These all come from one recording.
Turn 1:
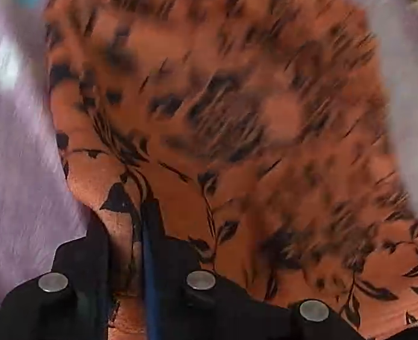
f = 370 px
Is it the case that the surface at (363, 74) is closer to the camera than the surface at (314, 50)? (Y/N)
N

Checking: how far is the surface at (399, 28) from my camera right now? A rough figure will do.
about 0.73 m

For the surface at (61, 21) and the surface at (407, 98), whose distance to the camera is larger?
the surface at (407, 98)

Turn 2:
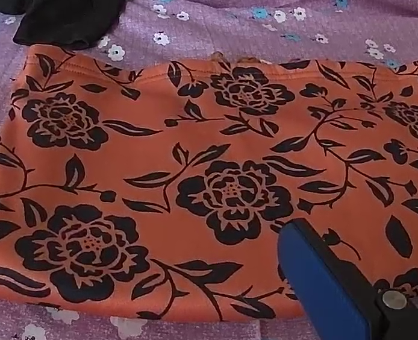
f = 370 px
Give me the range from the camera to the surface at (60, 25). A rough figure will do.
about 0.43 m

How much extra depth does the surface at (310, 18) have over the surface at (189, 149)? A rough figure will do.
about 0.21 m

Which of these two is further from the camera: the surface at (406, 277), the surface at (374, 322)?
the surface at (406, 277)

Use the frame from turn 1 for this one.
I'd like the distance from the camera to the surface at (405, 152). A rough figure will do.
about 0.57 m

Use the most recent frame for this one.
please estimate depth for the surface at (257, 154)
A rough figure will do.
about 0.28 m

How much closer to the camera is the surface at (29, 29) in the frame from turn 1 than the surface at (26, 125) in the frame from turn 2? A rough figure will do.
0.05 m

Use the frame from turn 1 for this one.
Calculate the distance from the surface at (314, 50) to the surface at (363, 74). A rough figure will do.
about 0.12 m

